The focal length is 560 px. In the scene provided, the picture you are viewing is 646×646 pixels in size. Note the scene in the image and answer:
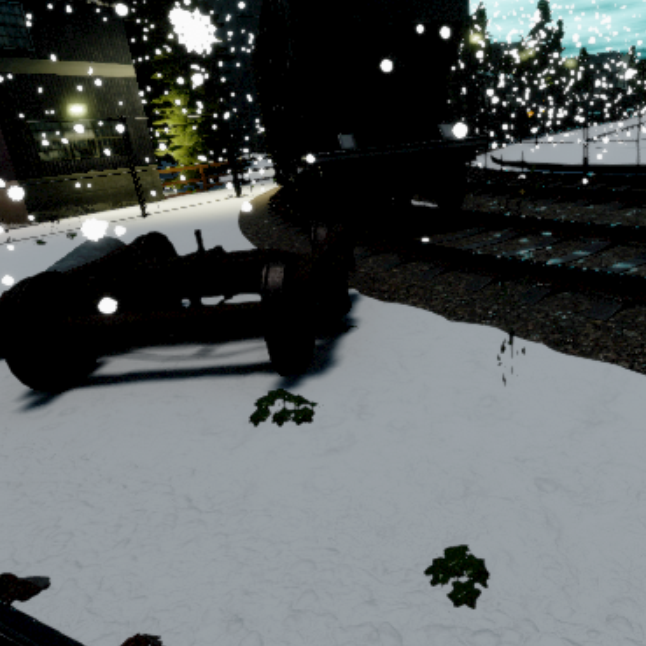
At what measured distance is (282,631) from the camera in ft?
6.78

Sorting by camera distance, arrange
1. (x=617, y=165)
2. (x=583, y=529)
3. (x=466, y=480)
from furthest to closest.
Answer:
(x=617, y=165)
(x=466, y=480)
(x=583, y=529)

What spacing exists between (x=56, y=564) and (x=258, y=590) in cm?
98

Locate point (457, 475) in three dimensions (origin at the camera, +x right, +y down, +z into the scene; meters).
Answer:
(0.74, 0.83, 2.94)

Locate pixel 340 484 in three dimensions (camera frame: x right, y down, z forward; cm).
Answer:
(11, 89, 306)

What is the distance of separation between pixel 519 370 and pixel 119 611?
2977 mm

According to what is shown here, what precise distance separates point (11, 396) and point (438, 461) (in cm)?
391

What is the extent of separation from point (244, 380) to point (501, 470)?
2.42m

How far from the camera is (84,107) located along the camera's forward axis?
23383 mm

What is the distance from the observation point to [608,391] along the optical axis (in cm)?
352

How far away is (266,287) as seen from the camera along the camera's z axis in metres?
4.28

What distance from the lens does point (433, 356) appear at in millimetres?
4583

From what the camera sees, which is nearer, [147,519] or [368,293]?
[147,519]

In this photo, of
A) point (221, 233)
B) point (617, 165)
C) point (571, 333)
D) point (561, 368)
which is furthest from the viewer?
point (617, 165)

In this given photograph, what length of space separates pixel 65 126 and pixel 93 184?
2.22 meters

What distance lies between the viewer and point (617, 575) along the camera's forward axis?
2.10 m

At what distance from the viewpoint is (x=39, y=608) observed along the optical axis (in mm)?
2409

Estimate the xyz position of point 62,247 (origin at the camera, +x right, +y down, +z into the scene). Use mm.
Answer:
(-6167, -1783, 14648)

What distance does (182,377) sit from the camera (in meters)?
5.00

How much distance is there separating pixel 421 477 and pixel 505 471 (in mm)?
457

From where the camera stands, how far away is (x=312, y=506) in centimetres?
292

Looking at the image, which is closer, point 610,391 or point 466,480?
point 466,480

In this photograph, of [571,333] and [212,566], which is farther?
[571,333]
